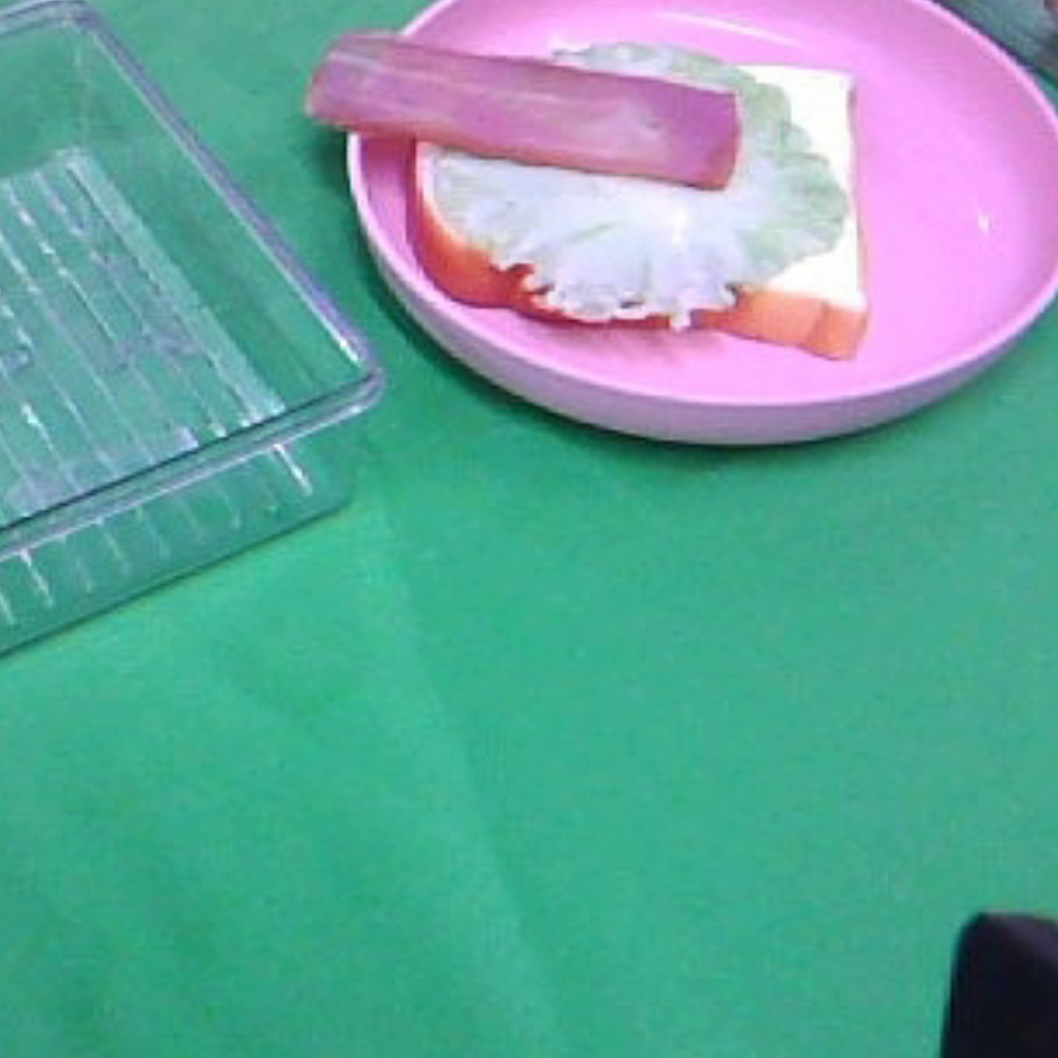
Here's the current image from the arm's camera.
1. How long would the bacon strip near (379, 84) be if I held it up to a ruler, in mm?
124
2. Say the depth of the bacon strip near (379, 84). Give it in mm.
514
3. Please determine how far apart the plate near (966, 168) and the bacon strip near (379, 84) are. Give it in mm.
181
